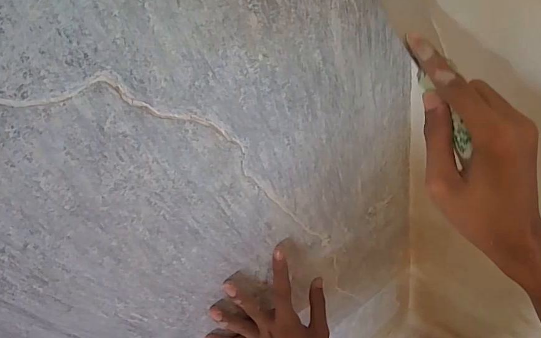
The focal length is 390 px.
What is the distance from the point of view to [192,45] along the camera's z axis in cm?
19.5

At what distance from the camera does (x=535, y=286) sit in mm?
218

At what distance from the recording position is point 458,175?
0.746ft

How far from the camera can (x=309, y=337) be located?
0.393 metres

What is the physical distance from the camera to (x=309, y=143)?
31.5 cm

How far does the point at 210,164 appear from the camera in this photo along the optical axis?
0.251m

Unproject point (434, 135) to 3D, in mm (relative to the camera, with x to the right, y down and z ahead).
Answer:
(109, -23, 240)

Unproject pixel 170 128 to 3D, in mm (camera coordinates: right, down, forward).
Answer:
(-58, -22, 214)

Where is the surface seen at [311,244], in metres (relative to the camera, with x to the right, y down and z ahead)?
(0.043, 0.083, 0.419)

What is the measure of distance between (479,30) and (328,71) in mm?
130

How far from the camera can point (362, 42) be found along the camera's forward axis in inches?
11.27

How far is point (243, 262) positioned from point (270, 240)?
0.034 metres

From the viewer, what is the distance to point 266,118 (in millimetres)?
265

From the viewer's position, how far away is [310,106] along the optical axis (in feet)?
0.949
